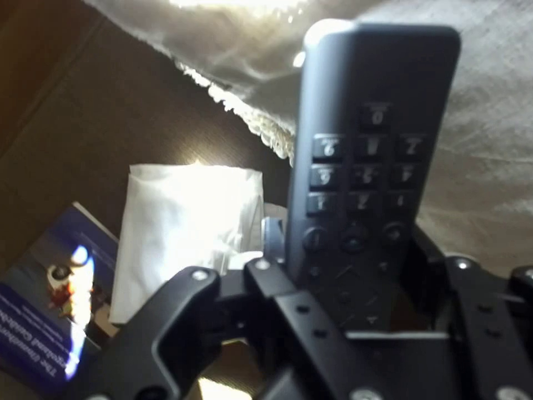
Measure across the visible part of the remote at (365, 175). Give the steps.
Actual size ≈ 4.3 cm
Opposite edges: (293, 168), (424, 181)
Size in the image = √((424 − 293)² + (181 − 168)²) = 132 px
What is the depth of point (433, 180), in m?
0.216
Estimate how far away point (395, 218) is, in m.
0.137
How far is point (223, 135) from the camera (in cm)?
46.8
